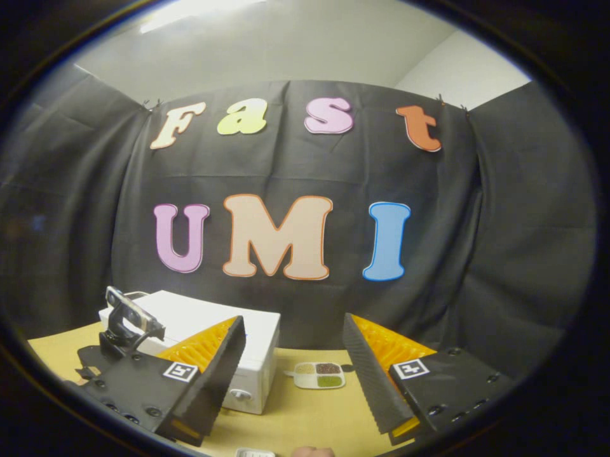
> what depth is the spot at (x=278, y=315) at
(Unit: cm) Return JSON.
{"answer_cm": 52.5}
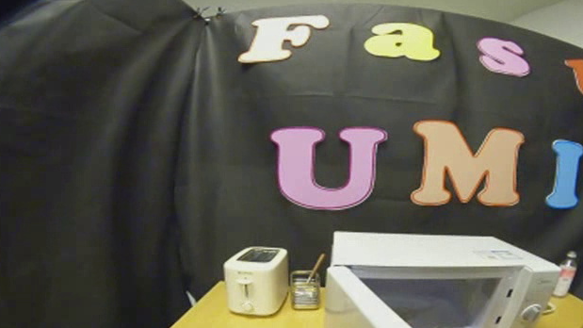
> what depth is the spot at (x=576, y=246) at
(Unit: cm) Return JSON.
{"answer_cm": 63.7}
